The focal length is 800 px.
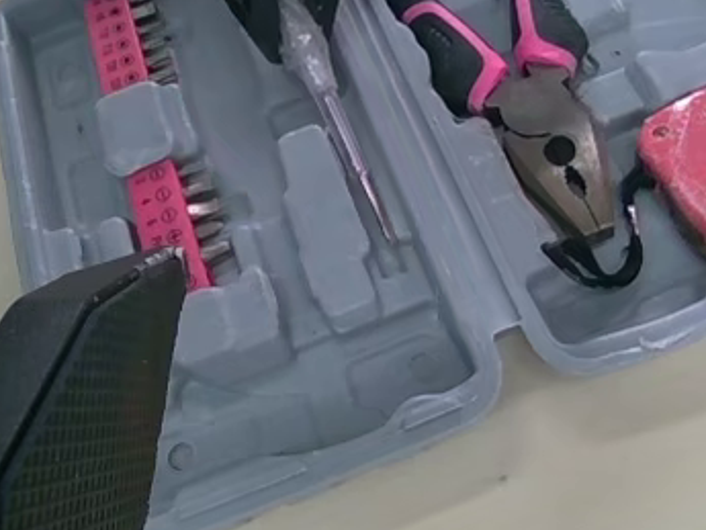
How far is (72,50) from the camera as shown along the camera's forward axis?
0.276m

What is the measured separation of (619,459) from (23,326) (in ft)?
0.547

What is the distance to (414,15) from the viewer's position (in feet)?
0.824

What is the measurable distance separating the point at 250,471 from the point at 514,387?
0.071 m

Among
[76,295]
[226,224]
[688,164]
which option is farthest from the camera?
[226,224]

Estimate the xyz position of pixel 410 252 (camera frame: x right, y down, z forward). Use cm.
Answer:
(1.6, -0.4, 22.3)

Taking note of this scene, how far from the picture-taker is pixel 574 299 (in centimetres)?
21.3

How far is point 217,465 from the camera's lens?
0.703 feet

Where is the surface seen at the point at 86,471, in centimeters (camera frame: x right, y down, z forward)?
(-2.3, 1.8, 7.1)

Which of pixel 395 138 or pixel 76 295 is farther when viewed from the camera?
pixel 395 138

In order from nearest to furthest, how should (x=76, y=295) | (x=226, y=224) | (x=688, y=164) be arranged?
(x=76, y=295) → (x=688, y=164) → (x=226, y=224)

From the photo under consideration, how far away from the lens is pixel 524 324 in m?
0.208

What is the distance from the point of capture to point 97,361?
0.244 ft

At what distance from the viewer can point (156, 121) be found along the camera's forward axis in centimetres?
24.8

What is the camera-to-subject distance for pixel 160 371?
0.093 m

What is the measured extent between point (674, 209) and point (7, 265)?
0.202 meters

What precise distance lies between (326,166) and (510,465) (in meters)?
0.097

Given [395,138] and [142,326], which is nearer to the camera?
[142,326]

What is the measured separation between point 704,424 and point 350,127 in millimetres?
127

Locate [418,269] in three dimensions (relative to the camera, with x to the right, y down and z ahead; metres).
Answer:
(0.018, 0.001, 0.221)

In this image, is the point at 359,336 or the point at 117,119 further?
the point at 117,119

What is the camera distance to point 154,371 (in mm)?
91

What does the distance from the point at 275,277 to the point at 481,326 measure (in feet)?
0.199
